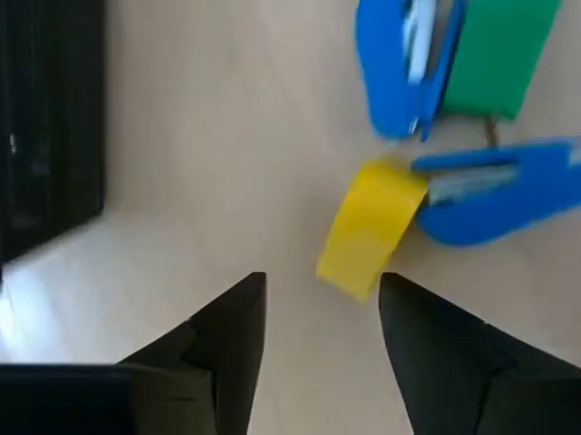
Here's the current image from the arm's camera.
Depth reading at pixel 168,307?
15.7 cm.
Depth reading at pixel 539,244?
10.8 cm.
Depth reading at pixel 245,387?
7.9 cm.
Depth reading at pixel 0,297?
19.5 cm.
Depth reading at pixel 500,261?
11.2 cm.
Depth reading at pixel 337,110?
12.3 cm.
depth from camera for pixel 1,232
10.9 cm.
